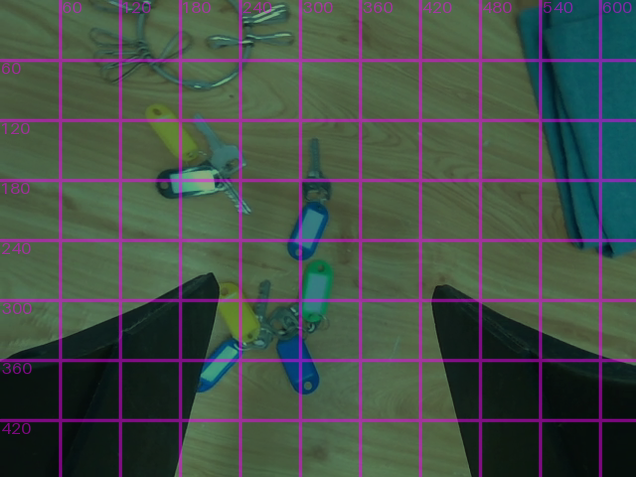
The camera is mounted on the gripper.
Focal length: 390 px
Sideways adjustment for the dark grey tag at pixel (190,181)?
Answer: 102 mm left to line up with the dark grey tag at pixel (190,181).
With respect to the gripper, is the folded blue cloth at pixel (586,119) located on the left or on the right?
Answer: Right!
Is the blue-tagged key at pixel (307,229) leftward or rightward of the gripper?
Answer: Left.
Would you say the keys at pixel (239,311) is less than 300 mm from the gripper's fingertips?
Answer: Yes
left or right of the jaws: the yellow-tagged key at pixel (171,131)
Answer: The yellow-tagged key at pixel (171,131)? left.
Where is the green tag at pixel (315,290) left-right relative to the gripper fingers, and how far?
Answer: From here, 8 mm left.
